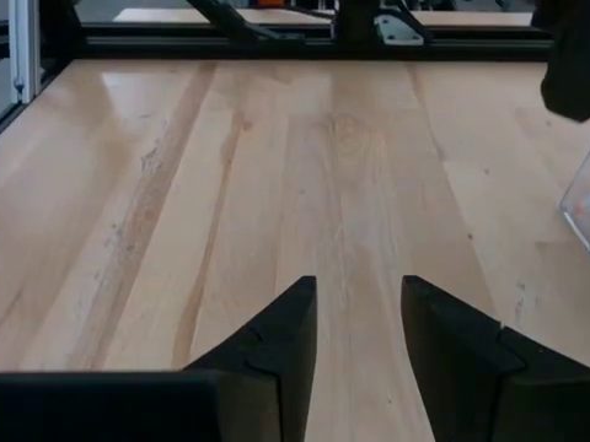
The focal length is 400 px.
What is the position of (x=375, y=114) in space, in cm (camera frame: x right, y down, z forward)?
(8.4, -11.0, 41.0)

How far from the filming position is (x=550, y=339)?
0.748 feet

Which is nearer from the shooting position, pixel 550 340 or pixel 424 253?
pixel 550 340

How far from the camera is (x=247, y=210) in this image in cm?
31.5

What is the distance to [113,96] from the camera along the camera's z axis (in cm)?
44.8

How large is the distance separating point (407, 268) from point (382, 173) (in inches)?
4.08

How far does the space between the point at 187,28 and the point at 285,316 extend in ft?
1.76

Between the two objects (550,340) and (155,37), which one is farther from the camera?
(155,37)

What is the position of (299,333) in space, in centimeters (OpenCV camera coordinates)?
(0.1, 2.0, 7.2)

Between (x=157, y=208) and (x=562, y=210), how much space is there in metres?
0.32

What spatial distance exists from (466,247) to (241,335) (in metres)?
0.25

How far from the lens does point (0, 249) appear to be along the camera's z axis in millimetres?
293

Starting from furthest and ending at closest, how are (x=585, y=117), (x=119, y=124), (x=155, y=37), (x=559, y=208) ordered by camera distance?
(x=155, y=37)
(x=119, y=124)
(x=559, y=208)
(x=585, y=117)

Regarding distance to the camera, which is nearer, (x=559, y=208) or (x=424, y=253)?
(x=424, y=253)

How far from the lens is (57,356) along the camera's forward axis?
0.767 ft

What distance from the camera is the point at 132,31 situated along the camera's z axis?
1.733 ft

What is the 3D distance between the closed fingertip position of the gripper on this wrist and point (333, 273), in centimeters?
16.2

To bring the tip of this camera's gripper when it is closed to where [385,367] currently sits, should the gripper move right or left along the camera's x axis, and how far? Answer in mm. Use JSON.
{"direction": "right", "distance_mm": 34}

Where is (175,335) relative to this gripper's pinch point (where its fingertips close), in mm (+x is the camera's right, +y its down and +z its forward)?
(-88, 49, 132)

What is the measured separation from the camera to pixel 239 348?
0.216ft

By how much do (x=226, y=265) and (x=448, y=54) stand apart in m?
0.41

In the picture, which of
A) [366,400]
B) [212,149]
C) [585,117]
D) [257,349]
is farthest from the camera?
[212,149]

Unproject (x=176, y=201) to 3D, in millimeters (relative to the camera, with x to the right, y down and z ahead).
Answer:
(-94, -15, 324)

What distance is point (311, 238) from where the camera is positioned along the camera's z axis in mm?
292

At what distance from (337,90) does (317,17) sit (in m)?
0.17

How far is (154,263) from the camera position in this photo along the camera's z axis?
279 mm

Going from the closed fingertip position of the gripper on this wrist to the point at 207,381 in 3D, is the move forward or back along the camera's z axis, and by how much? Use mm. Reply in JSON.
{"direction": "back", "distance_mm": 73}
